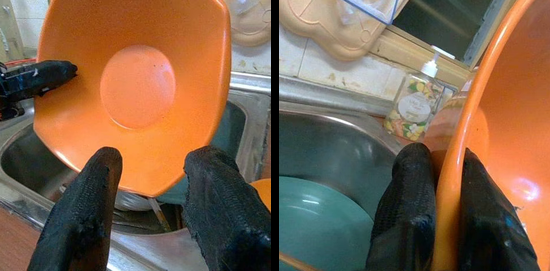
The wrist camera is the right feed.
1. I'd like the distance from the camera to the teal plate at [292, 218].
It's about 13.6 inches away.
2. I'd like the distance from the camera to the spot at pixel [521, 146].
It's about 8.2 inches away.
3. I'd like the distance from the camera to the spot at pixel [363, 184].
It's about 16.3 inches away.
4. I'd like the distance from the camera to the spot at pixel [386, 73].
It's about 20.9 inches away.
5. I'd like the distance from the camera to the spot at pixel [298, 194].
It's about 14.7 inches away.
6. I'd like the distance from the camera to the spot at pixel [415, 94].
It's about 17.5 inches away.
